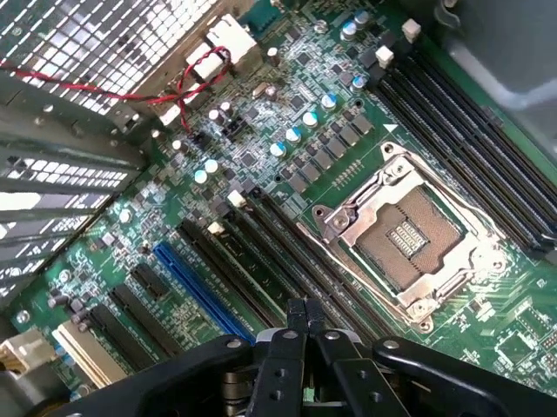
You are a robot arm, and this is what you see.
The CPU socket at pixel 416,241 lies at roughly 20.4 cm from the camera.
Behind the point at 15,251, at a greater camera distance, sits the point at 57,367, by 4.3 cm.
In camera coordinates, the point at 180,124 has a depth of 21.5 cm.
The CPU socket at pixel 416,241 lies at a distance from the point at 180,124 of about 16.2 cm.
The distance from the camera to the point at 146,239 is 22.1 cm.
